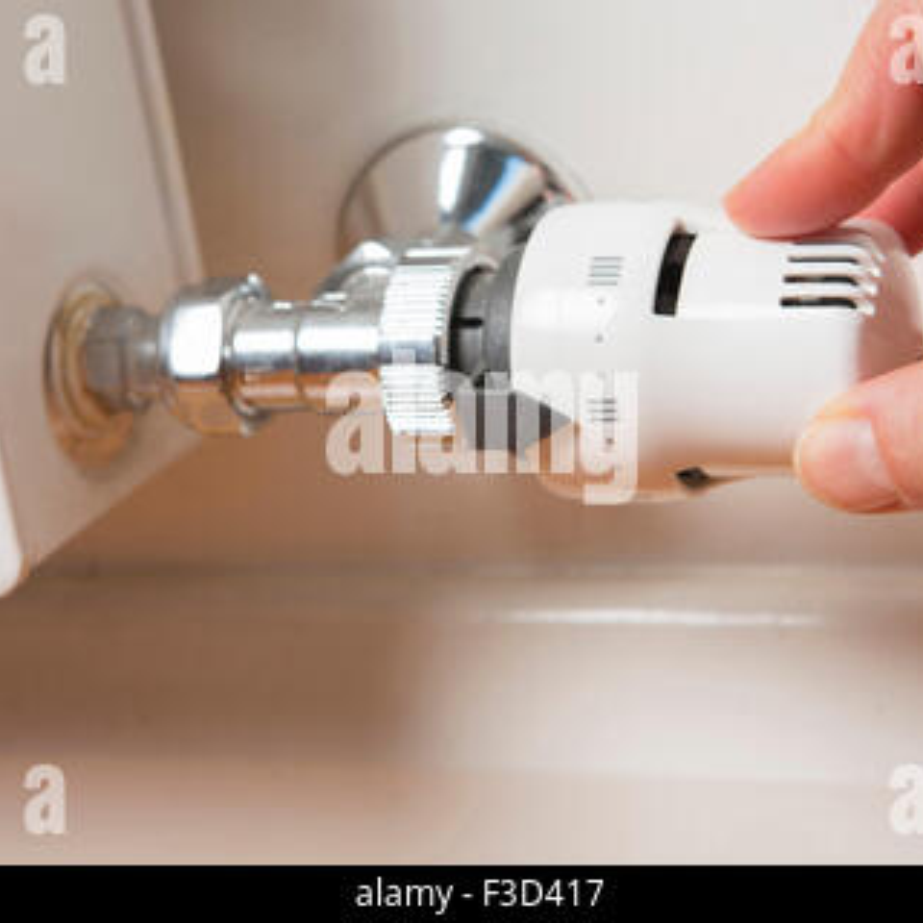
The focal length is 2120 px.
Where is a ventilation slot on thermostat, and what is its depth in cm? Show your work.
Position in the image: (832, 275)
Edges: (785, 275), (881, 275)
Size in the image = 881 − 785 = 96 px
Actual size ≈ 1.6 cm
Depth = focal length × actual size ÷ size in the image = 2120 × 1.6 ÷ 96 = 35.3 cm
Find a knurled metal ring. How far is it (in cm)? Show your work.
Position in the image: (422, 338)
Edges: (408, 434), (436, 246)
Size in the image = √((436 − 408)² + (434 − 246)²) = 190 px
Actual size ≈ 3.4 cm
Depth = focal length × actual size ÷ size in the image = 2120 × 3.4 ÷ 190 = 37.9 cm
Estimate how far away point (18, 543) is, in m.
0.382
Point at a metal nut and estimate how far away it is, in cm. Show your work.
Position in the image: (206, 353)
Edges: (200, 431), (212, 281)
Size in the image = √((212 − 200)² + (431 − 281)²) = 150 px
Actual size ≈ 2.9 cm
Depth = focal length × actual size ÷ size in the image = 2120 × 2.9 ÷ 150 = 41.0 cm
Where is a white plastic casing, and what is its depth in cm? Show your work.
Position in the image: (705, 344)
Edges: (511, 359), (918, 315)
Size in the image = √((918 − 511)² + (359 − 315)²) = 409 px
Actual size ≈ 6.7 cm
Depth = focal length × actual size ÷ size in the image = 2120 × 6.7 ÷ 409 = 34.7 cm
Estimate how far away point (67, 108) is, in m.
0.409
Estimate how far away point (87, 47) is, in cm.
42.1
